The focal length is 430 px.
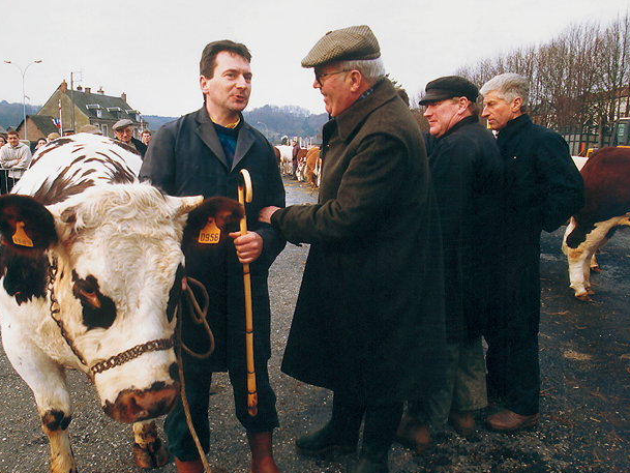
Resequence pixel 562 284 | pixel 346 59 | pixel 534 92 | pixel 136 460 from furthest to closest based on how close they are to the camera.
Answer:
1. pixel 534 92
2. pixel 562 284
3. pixel 136 460
4. pixel 346 59

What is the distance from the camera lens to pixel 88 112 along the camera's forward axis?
202 feet

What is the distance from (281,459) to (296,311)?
0.94m

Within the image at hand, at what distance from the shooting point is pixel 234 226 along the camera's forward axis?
6.71ft

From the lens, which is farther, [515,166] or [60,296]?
[515,166]

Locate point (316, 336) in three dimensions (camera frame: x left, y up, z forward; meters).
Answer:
(0.00, -0.54, 2.31)

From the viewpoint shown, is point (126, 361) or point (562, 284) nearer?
point (126, 361)

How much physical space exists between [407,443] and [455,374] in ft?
1.78

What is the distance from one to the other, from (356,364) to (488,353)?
159cm

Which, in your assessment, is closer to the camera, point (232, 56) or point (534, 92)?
point (232, 56)

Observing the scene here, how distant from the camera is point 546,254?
763 centimetres

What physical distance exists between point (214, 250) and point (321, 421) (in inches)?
61.0

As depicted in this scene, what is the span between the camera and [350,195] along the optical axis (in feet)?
6.41

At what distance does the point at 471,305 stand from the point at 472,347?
302mm

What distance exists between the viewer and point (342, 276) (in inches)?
84.3

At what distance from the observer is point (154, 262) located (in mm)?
1613

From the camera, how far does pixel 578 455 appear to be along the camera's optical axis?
2.67 m

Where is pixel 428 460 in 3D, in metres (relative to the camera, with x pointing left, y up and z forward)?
(-0.69, -1.36, 2.63)

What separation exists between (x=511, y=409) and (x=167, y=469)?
2.25 meters

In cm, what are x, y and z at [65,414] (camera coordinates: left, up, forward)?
(132, -94, 220)

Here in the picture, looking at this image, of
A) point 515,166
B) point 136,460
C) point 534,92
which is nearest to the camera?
point 136,460

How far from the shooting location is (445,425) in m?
3.01

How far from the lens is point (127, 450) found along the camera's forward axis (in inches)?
103
